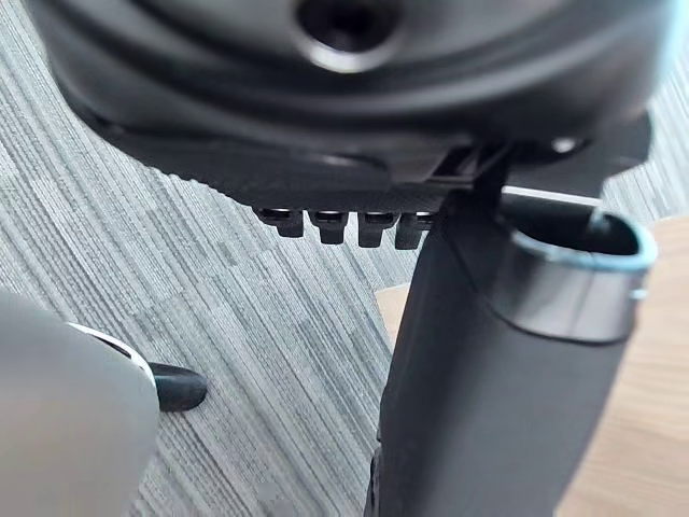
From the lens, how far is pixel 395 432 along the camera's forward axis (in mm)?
70

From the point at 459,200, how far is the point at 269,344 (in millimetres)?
590

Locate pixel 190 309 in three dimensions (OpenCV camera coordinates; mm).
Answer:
(-290, 60, 556)

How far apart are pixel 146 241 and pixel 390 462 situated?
1.969 ft

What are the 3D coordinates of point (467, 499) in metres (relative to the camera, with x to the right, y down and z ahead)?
(0.021, 0.042, 0.060)

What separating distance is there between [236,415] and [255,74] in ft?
2.042

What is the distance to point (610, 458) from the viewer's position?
315 mm

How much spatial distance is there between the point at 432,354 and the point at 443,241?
21 mm

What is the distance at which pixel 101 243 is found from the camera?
0.516 metres

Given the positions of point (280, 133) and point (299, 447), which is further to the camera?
point (299, 447)

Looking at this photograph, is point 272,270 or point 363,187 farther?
point 272,270

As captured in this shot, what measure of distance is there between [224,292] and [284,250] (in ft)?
0.448

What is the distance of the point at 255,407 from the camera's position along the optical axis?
0.579 metres

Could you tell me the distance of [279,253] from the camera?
2.060 feet

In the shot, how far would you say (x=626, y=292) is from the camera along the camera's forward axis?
0.145 ft

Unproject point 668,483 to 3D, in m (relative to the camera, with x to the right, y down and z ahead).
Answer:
(0.275, 0.184, 0.272)

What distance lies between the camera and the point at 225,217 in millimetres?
595

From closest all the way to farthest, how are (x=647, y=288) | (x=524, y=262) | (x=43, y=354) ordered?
(x=524, y=262)
(x=43, y=354)
(x=647, y=288)

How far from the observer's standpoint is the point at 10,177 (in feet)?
1.555

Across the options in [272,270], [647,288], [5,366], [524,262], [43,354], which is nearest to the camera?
[524,262]

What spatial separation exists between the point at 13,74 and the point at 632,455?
95.8 cm

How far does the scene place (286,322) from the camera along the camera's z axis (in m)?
0.619

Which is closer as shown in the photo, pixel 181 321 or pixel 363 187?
pixel 363 187
